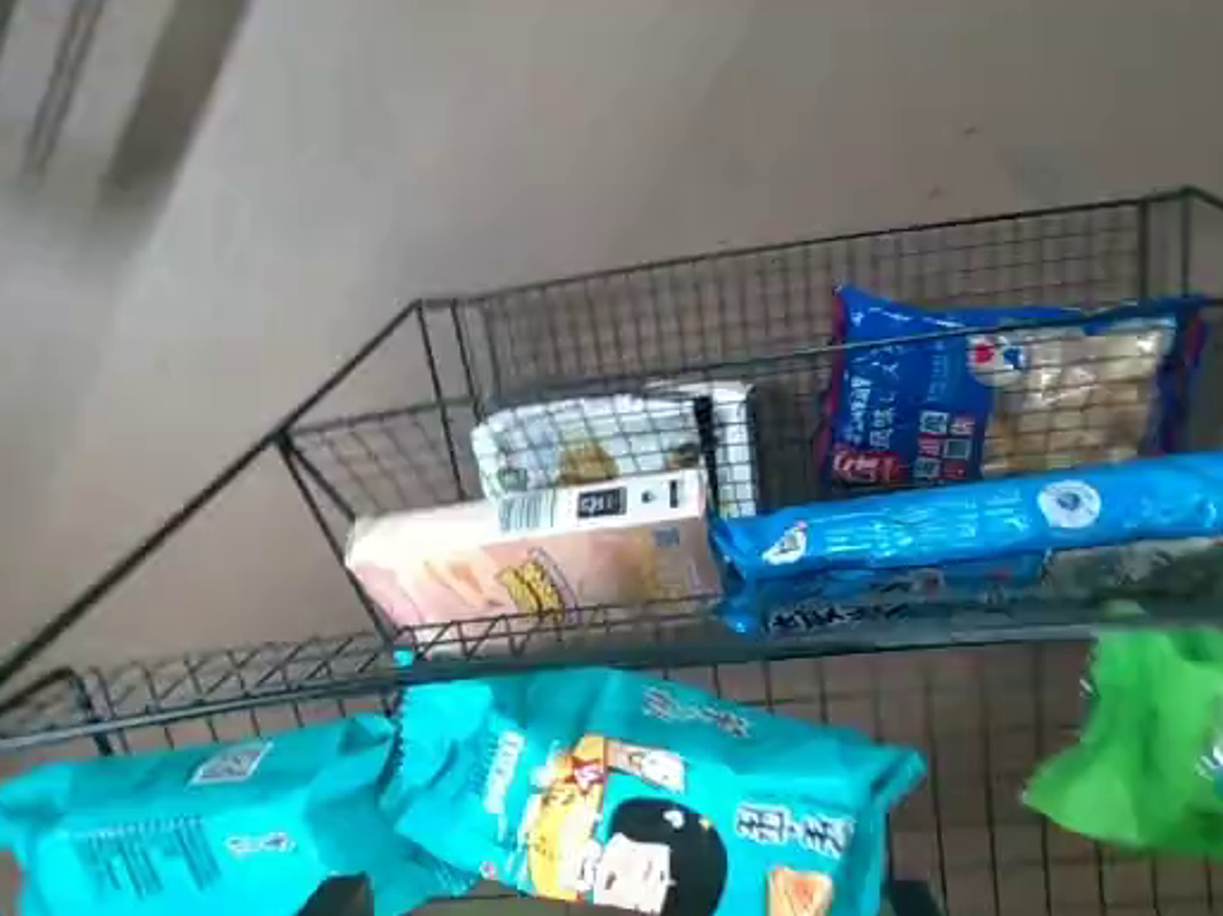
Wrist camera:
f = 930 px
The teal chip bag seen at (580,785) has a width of 5.1 centimetres.
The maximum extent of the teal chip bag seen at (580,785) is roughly 11.4 centimetres.
